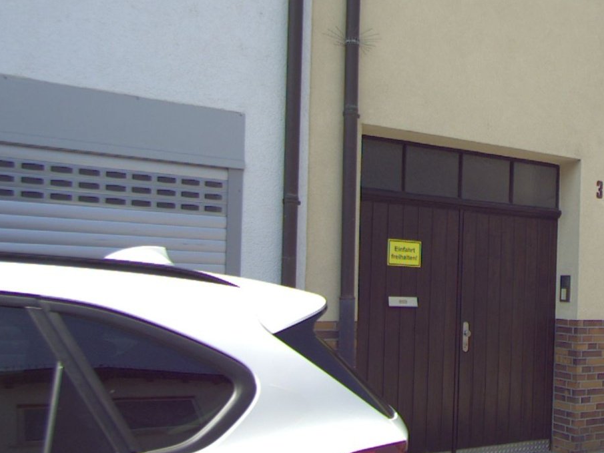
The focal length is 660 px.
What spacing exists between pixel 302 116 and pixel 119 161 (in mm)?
1221

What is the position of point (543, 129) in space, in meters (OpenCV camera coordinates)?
(2.06, -0.82, 5.45)

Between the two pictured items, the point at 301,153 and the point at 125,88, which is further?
the point at 301,153

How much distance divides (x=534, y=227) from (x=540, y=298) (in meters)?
0.64

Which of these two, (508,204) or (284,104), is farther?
(508,204)

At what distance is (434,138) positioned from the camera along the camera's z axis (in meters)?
5.26

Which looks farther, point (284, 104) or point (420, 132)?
point (420, 132)

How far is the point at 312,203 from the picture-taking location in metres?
4.69

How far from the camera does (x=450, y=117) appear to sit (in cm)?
510

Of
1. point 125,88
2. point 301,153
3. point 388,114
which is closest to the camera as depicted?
point 125,88

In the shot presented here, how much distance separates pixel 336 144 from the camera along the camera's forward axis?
4.81 m

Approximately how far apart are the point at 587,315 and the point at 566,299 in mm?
258

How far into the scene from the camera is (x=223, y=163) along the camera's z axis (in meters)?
4.43

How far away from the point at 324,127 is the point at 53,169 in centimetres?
171

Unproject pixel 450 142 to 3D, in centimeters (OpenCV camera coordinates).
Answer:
(123, -67, 538)

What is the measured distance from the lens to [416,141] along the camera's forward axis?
17.2 feet

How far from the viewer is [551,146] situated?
5.49 metres

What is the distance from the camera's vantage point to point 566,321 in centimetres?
549

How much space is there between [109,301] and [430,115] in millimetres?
3991

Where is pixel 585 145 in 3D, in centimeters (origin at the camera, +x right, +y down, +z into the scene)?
(252, -71, 560)

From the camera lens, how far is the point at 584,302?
218 inches

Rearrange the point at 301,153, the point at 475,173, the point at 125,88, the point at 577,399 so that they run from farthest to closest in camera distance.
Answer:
the point at 475,173 → the point at 577,399 → the point at 301,153 → the point at 125,88

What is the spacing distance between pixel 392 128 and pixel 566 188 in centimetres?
178
